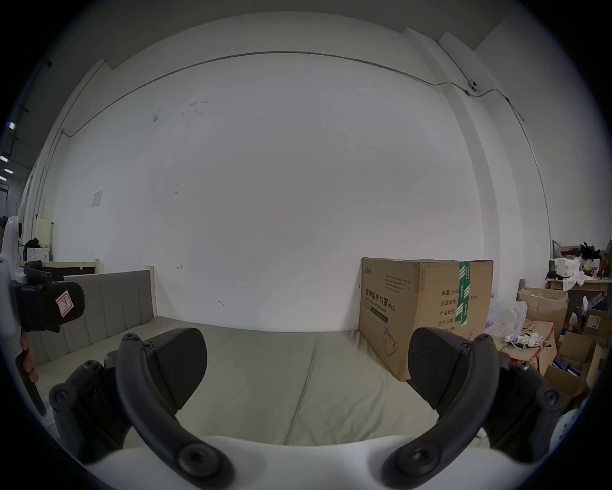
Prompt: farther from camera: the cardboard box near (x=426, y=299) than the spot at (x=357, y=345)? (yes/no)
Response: no

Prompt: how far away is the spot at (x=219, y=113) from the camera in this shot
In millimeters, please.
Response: approx. 1150 millimeters

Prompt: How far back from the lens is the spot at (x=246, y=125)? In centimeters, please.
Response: approx. 115.9 centimeters

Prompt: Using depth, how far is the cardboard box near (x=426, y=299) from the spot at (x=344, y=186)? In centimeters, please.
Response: approx. 89.2 centimeters

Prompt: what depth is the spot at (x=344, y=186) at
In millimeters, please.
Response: approx. 1183 millimeters

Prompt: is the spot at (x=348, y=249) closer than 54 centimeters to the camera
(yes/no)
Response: no

